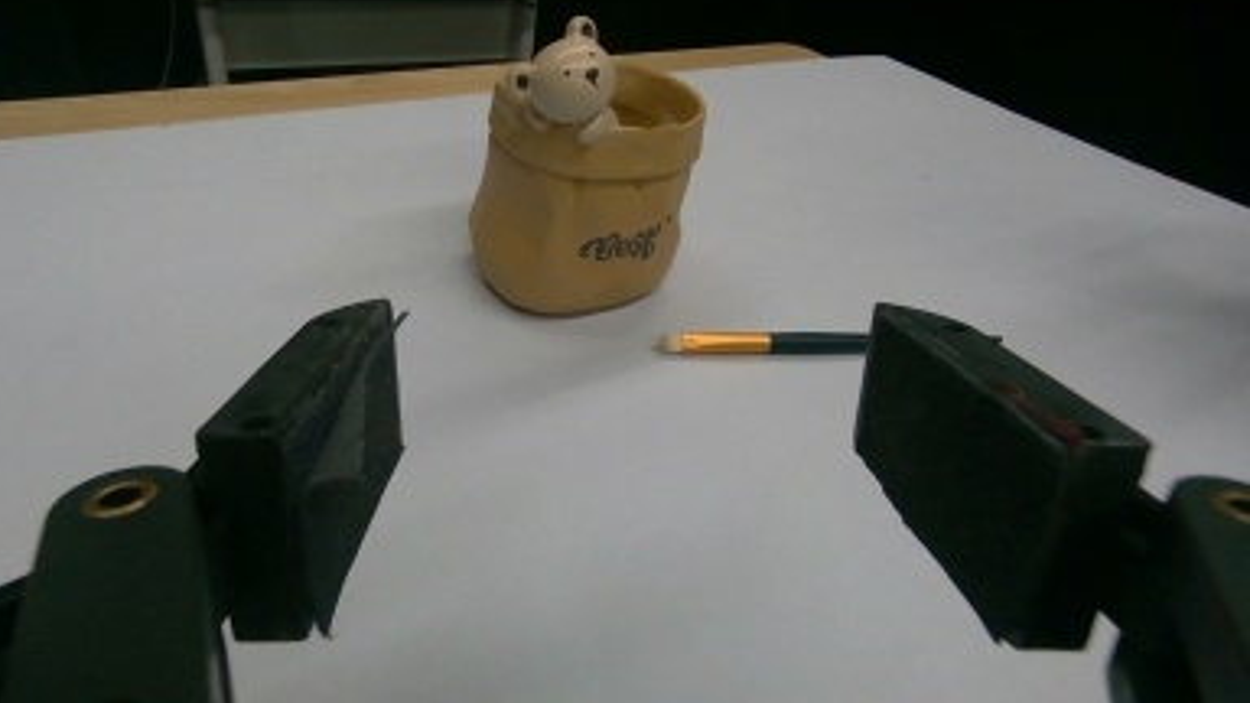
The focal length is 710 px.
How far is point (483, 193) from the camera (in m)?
0.267
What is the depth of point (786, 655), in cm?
17.6
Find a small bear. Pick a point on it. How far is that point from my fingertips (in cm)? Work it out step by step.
Where the fingertips would meet: at (625, 356), depth ≈ 11.2 cm
Small bear: at (568, 79), depth ≈ 21.2 cm
Ahead = object depth − fingertip depth = 21.2 − 11.2 = 10.0 cm
Right of the fingertips ≈ -0.8 cm
Down from the fingertips ≈ -7.7 cm
Total distance = √(ahead² + right² + down²) = √(10.0² + (-0.8)² + (-7.7)²) = 12.6 cm
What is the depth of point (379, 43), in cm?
164.6
